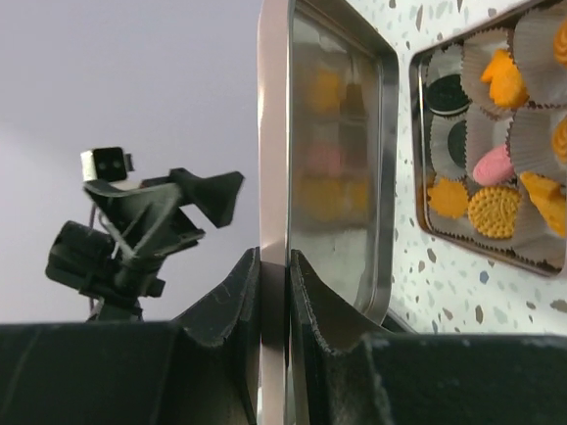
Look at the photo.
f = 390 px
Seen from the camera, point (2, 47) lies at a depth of 64.5 centimetres.
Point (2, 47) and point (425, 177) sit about 71.7 centimetres from each other.
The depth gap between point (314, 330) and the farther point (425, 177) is 33.3 centimetres.
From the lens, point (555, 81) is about 26.8 centimetres away.
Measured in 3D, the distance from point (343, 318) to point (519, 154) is 28.5 centimetres.
